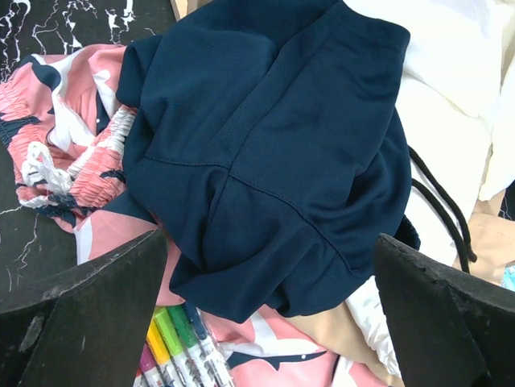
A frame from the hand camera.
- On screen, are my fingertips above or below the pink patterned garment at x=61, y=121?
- below
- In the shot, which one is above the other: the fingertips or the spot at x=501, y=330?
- the fingertips
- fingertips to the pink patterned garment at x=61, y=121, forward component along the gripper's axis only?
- 12.8 cm
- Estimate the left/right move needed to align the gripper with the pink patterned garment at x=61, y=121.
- left by 15.6 cm
